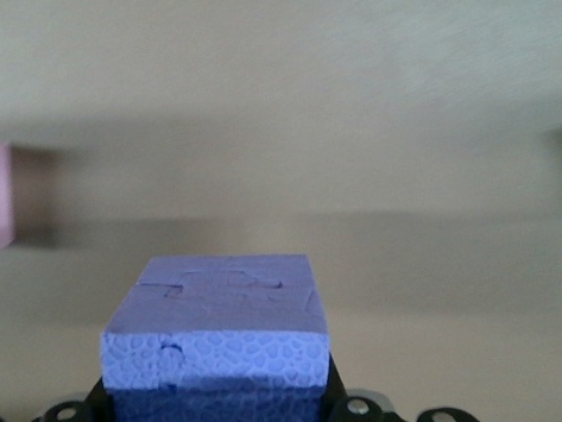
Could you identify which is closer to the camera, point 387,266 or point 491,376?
point 387,266

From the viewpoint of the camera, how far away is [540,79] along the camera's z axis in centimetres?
26.0

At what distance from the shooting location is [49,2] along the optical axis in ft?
0.797

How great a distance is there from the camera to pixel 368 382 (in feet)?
1.024

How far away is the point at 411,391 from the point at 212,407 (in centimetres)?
22.9

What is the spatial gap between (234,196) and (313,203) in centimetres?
4.7

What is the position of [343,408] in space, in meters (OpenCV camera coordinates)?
(0.015, 0.049, 0.116)

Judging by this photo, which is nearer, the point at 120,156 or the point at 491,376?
the point at 120,156

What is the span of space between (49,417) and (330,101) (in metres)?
0.207

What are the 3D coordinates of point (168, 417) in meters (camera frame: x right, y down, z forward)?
(-0.030, 0.055, 0.123)

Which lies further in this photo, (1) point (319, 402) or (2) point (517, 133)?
(2) point (517, 133)

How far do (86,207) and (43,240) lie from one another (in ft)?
0.121

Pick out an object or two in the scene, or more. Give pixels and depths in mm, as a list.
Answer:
- purple block (214, 321): 124 mm

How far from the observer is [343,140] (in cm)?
26.8

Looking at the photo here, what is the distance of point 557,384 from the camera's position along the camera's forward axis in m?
0.314

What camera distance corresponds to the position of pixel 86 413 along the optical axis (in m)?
0.111

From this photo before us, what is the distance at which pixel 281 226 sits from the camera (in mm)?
281

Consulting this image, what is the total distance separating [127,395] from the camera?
0.120 meters
